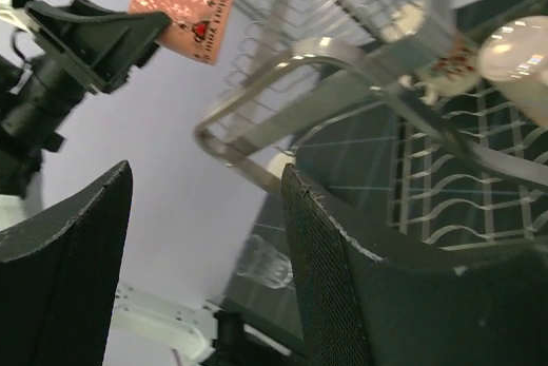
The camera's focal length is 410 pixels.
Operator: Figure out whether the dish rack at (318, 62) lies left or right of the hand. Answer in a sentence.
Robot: From the hand's current position, the dish rack at (318, 62) is to the right.
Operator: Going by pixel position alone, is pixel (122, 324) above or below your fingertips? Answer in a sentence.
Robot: Pixel (122, 324) appears below the fingertips in the shot.
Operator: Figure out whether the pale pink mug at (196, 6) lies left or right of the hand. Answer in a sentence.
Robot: From the hand's current position, the pale pink mug at (196, 6) is to the left.
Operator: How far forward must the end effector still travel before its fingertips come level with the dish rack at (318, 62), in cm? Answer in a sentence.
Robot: In the pointing direction, the distance still to close between the jaws and the dish rack at (318, 62) is 13.9 centimetres.
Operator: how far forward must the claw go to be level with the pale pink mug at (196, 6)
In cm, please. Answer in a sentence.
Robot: Counting only the direction the gripper points, the pale pink mug at (196, 6) is ahead of the jaw tips by 21.9 centimetres.
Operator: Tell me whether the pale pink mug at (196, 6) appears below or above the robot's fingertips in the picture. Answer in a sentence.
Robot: The pale pink mug at (196, 6) appears above the robot's fingertips in the picture.
